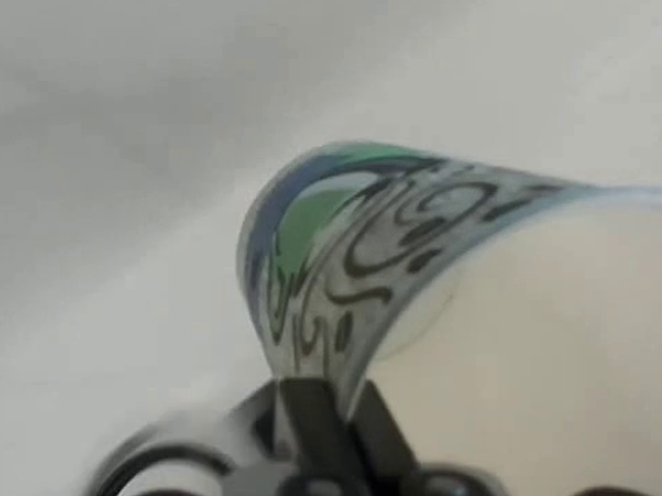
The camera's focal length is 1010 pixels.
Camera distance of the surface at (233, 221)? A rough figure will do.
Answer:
around 37 cm
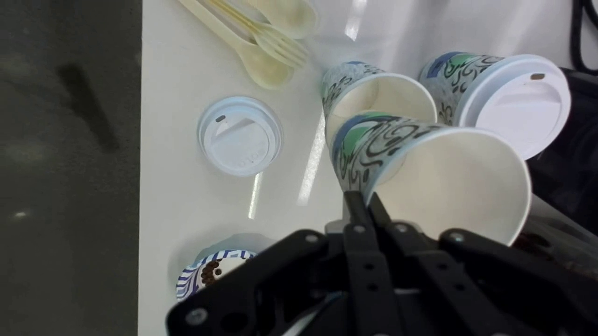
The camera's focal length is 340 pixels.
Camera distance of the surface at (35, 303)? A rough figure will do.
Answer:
around 162 cm
